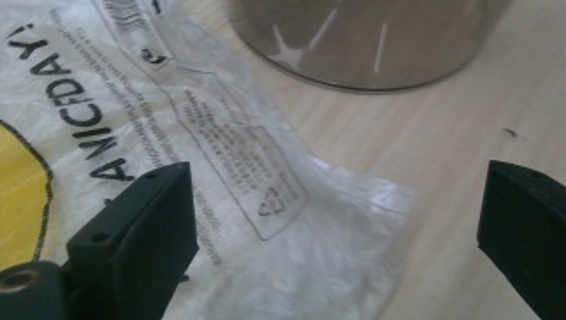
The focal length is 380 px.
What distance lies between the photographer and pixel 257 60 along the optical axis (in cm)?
18.2

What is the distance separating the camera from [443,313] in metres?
0.13

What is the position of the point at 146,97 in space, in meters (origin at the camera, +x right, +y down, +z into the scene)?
(-0.059, -0.027, 0.169)

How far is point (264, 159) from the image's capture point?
15.5 cm

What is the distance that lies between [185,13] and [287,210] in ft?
0.39

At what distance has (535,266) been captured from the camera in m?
0.07

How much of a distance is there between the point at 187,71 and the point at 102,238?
124 millimetres

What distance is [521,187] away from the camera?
0.254ft

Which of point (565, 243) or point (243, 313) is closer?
point (565, 243)

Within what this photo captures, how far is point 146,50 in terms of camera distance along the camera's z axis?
182 millimetres

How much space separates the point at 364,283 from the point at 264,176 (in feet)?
0.18

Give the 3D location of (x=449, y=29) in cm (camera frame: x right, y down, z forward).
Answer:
(8.6, -6.8, 19.2)

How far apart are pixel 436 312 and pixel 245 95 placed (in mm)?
115

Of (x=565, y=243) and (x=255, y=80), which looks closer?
(x=565, y=243)

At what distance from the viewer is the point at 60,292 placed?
5.8 cm

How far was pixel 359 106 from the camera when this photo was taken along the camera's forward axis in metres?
0.17

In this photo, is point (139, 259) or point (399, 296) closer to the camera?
point (139, 259)

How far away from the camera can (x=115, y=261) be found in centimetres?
6.2

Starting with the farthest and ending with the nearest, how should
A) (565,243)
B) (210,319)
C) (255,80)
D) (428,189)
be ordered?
(255,80), (428,189), (210,319), (565,243)

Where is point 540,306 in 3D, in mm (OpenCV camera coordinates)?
(51, 29, 73)

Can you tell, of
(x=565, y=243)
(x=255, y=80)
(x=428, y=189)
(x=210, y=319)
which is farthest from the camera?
(x=255, y=80)

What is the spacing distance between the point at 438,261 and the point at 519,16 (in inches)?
5.90

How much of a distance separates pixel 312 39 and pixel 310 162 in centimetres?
6.9
